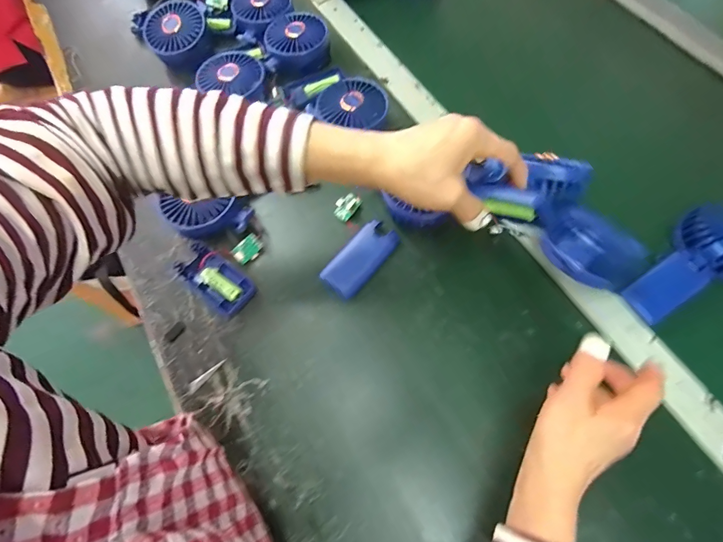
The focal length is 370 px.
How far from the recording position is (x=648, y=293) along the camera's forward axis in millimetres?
384

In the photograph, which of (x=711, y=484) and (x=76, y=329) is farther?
(x=76, y=329)

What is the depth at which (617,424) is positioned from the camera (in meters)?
0.260

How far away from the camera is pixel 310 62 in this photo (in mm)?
516

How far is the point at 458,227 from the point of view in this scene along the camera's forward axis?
1.347 ft

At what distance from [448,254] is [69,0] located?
0.784 meters

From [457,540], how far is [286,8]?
660mm

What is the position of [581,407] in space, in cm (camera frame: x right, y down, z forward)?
(15.7, 9.7, 26.5)

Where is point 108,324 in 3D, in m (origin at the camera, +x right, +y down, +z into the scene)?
(-0.793, 0.169, 1.164)

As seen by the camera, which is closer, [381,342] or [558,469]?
[558,469]

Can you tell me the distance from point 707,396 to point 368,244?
35.2 centimetres

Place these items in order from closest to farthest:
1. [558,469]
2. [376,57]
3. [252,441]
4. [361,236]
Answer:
[558,469]
[252,441]
[361,236]
[376,57]

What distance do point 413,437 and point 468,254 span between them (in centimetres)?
19.5

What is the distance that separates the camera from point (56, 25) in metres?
0.644

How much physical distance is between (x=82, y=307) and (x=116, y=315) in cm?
9.4

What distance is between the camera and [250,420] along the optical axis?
0.358 m

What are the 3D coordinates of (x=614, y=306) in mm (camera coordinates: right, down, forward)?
(261, 37, 382)

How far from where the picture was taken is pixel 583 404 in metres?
0.265

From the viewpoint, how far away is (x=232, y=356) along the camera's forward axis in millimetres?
382

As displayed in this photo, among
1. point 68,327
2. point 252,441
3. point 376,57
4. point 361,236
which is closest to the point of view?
point 252,441

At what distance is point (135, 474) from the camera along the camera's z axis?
195mm

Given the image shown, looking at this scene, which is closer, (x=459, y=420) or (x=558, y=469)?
(x=558, y=469)

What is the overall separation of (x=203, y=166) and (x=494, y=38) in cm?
119.3
